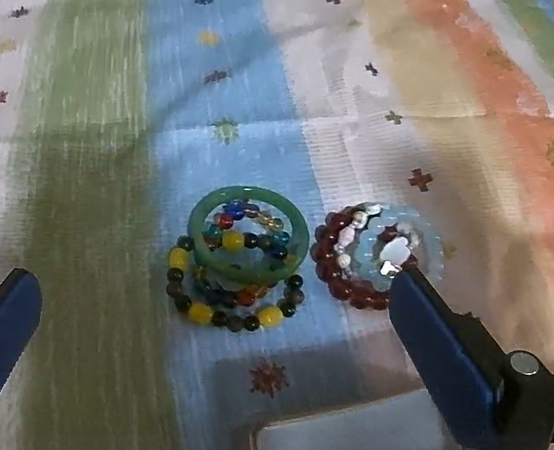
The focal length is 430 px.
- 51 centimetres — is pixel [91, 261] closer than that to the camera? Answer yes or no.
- yes
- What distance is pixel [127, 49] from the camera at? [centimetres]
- roughly 32.6 centimetres
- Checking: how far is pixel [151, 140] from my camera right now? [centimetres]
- roughly 29.0 centimetres
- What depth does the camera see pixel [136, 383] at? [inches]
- roughly 8.5 inches
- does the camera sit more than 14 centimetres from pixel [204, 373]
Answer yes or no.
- yes
